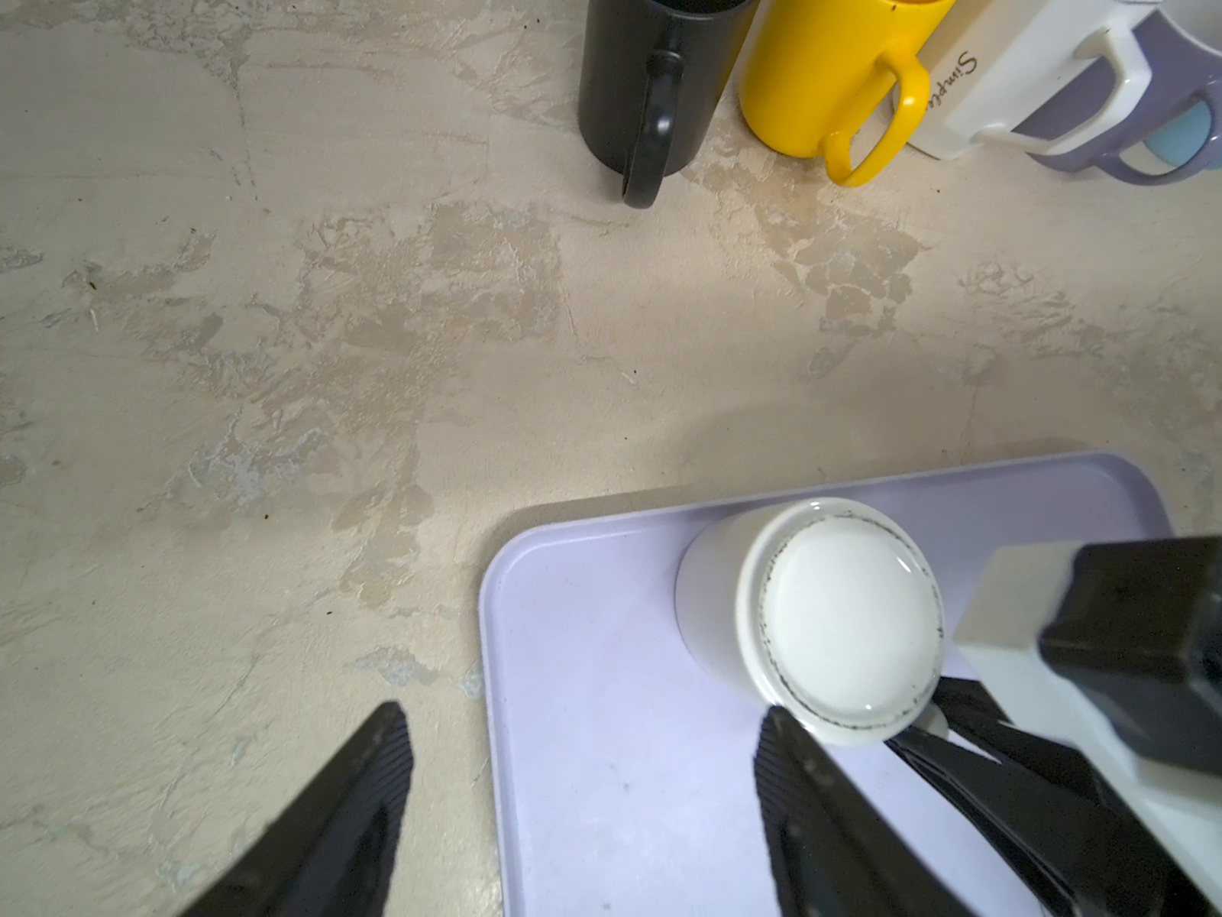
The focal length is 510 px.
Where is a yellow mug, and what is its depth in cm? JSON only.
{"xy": [833, 49], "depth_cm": 25.2}
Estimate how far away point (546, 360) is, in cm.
28.2
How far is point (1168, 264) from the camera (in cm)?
34.0
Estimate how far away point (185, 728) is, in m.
0.230
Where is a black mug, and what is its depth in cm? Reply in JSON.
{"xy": [660, 52], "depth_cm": 23.1}
